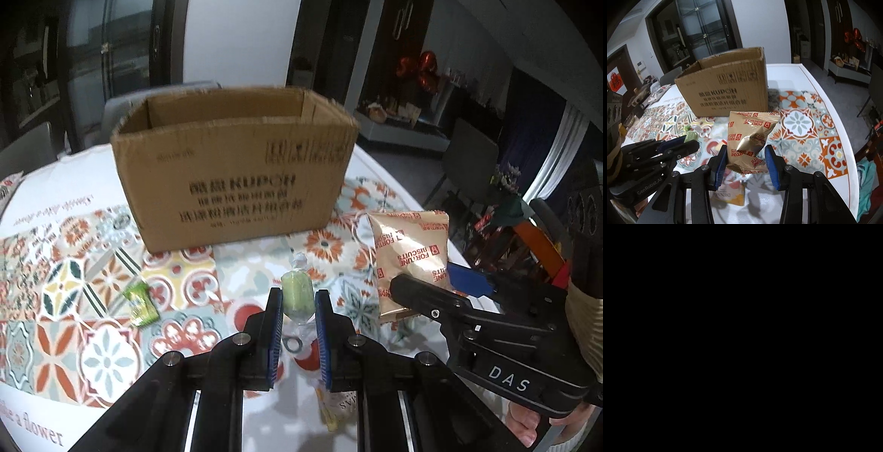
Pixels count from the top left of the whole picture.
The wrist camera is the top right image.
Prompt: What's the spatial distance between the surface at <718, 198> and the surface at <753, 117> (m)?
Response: 0.155 metres

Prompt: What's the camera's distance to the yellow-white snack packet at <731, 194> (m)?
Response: 0.146 metres

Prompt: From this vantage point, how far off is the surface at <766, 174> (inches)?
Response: 6.9 inches

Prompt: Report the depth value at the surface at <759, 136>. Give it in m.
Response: 0.098 metres

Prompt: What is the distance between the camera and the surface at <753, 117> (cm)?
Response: 10.8 centimetres

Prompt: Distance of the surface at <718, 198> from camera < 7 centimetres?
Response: no

